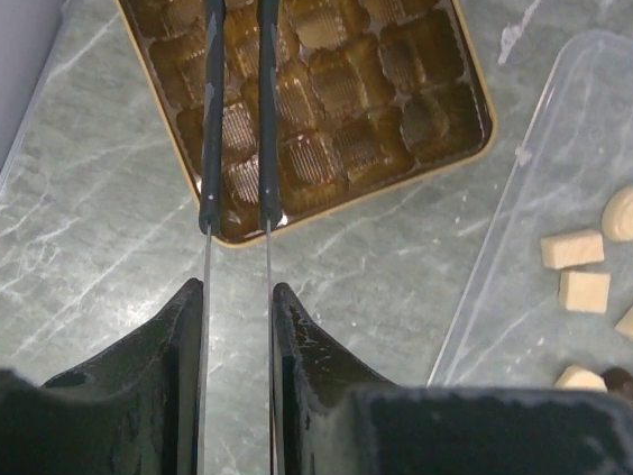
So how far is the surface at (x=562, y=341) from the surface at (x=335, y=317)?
16.8 cm

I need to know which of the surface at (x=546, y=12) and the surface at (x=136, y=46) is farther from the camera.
the surface at (x=546, y=12)

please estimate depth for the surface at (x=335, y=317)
36.0 cm

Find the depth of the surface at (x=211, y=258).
34.7 cm

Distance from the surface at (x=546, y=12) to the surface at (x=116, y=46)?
29.3 cm

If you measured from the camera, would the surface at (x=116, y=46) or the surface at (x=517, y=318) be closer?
the surface at (x=116, y=46)

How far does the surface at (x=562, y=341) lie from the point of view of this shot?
37.5 cm

